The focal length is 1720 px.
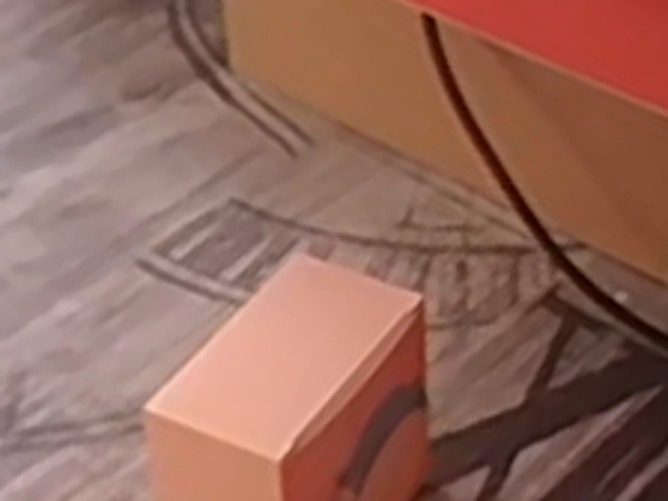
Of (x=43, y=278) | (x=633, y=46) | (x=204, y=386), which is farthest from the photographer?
(x=43, y=278)

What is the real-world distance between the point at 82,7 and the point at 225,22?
9.8 cm

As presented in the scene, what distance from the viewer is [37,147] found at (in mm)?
792

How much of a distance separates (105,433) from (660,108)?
0.785ft

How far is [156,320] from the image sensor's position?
69.2 centimetres

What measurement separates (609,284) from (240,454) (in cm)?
24.5

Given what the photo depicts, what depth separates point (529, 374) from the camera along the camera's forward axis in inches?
26.13

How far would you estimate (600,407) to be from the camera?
2.130 ft

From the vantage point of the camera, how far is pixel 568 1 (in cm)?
63.6

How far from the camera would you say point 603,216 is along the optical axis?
2.290 ft

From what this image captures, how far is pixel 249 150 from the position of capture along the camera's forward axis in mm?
779

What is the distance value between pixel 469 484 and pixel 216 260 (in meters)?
0.164

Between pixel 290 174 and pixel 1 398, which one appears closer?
pixel 1 398

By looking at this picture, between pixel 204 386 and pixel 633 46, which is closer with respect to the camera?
pixel 204 386

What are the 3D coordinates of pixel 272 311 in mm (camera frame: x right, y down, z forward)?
(-19, 20, 567)

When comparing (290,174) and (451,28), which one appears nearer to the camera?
(451,28)

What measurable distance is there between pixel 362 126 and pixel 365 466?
257 millimetres

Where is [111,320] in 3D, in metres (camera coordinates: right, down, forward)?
(-0.087, 0.027, 0.696)

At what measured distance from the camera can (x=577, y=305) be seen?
68.9cm

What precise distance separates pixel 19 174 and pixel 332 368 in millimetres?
282

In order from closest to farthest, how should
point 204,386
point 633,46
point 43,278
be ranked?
point 204,386, point 633,46, point 43,278

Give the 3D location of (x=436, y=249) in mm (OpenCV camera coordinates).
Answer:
(44, -1, 731)

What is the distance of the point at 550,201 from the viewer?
711 millimetres
